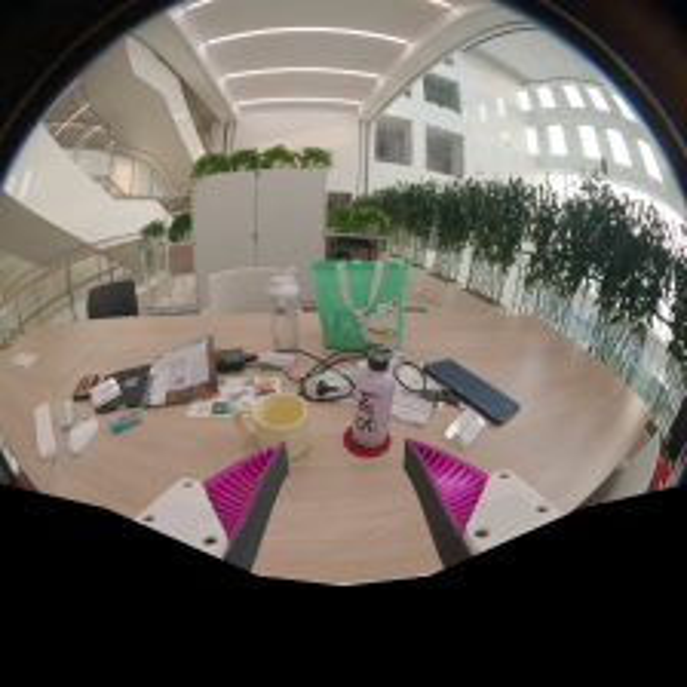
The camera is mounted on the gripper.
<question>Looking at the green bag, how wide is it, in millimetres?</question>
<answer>around 244 millimetres</answer>
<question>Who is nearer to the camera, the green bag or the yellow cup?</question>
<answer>the yellow cup</answer>
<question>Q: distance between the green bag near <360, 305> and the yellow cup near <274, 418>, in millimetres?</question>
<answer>around 402 millimetres</answer>
